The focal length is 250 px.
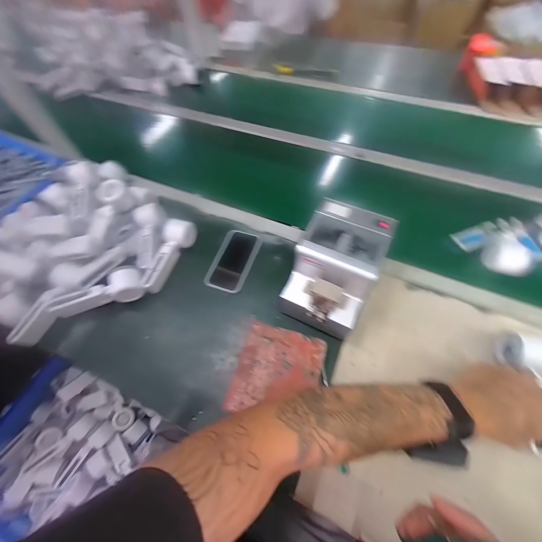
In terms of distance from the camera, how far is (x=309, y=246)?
14.87 inches

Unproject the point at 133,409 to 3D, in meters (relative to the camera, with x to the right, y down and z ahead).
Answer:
(-0.409, 0.410, 0.743)

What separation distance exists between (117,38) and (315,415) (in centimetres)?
135.2

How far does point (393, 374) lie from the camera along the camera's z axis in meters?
0.412

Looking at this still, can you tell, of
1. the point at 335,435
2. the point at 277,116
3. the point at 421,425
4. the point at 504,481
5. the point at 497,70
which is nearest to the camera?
the point at 335,435

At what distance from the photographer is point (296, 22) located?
1335 millimetres

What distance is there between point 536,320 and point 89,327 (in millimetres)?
797

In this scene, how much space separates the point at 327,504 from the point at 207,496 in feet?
0.816

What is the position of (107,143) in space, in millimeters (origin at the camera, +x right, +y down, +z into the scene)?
(-587, -458, 896)

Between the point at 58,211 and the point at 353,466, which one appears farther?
the point at 58,211

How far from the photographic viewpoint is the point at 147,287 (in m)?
0.478

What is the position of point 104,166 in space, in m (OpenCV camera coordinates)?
(-0.387, -0.244, 0.583)

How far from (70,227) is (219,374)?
40.3 cm

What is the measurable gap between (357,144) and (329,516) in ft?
5.378

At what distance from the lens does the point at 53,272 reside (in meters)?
0.456

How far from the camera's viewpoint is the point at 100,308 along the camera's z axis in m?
0.485

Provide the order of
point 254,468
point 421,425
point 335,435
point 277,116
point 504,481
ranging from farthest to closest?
point 277,116, point 504,481, point 421,425, point 335,435, point 254,468

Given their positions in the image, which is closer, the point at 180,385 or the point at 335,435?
the point at 335,435

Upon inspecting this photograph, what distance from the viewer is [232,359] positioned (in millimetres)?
441

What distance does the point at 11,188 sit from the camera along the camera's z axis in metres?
0.571

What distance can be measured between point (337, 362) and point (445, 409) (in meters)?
0.170

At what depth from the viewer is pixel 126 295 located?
0.476 m

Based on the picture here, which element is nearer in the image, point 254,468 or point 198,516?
point 198,516
